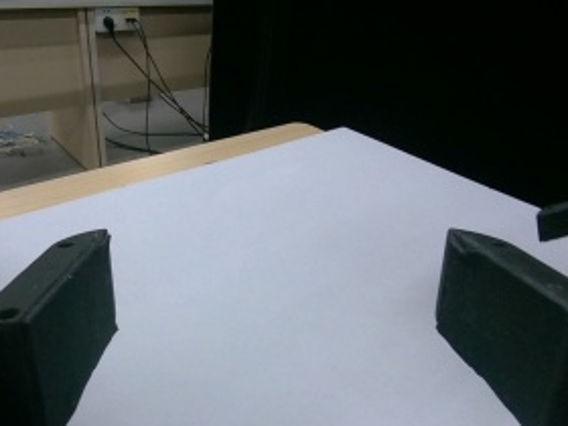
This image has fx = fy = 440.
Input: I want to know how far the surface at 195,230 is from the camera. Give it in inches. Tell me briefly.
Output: Roughly 16.9in from the viewpoint.
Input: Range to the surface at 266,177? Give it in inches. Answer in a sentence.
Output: It's about 21.4in away.
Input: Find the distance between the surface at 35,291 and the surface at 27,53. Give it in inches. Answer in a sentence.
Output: They're about 62.1in apart.
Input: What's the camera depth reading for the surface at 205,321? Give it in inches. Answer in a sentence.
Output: I'd say 13.0in.
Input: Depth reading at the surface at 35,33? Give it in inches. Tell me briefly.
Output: Close to 52.0in.
